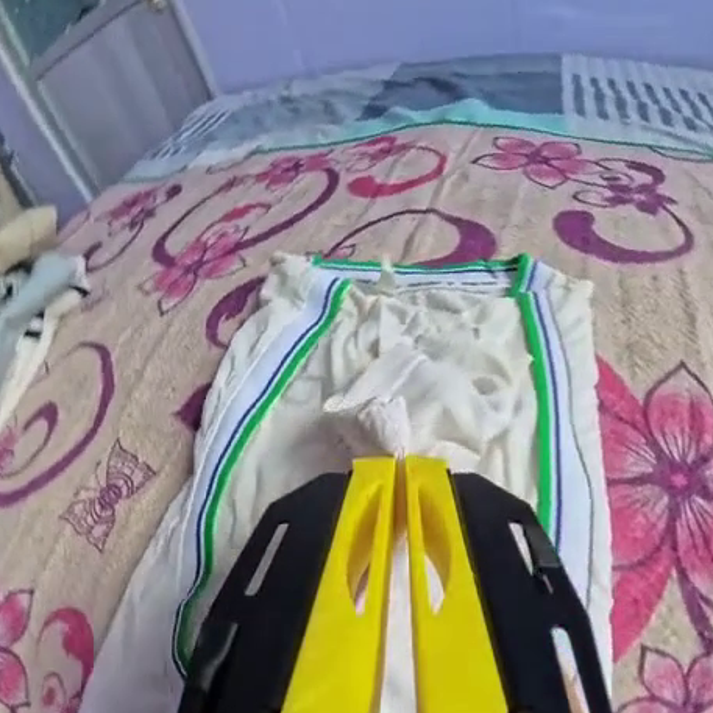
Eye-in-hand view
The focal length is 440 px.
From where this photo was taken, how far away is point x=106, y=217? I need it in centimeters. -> About 68.9 cm.
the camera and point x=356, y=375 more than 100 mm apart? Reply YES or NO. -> YES.
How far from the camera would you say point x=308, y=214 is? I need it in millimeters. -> About 439 mm.
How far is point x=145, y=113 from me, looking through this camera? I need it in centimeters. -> About 128.4 cm.
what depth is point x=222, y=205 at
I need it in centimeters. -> About 53.9 cm.
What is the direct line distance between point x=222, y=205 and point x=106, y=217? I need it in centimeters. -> About 30.1 cm.
